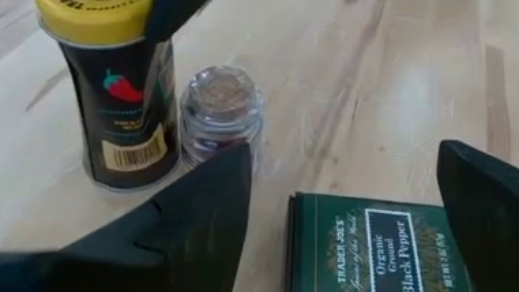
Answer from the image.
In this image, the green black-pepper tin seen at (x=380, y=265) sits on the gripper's right.
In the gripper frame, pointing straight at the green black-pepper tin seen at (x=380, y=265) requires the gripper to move down.
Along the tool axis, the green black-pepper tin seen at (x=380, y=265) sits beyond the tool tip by 4.7 centimetres.
